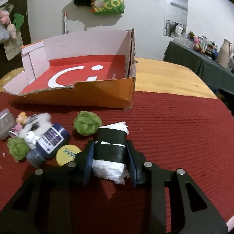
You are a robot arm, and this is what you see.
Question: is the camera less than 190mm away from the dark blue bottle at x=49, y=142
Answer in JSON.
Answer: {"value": true}

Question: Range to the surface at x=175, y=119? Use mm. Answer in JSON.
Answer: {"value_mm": 163}

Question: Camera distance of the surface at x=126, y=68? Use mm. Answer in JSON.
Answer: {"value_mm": 274}

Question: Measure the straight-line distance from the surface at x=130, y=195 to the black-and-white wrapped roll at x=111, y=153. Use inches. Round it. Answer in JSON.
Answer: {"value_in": 2}

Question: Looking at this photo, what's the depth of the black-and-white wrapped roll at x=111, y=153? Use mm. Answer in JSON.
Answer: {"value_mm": 101}

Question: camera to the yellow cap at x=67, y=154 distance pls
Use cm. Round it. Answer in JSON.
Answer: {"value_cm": 10}

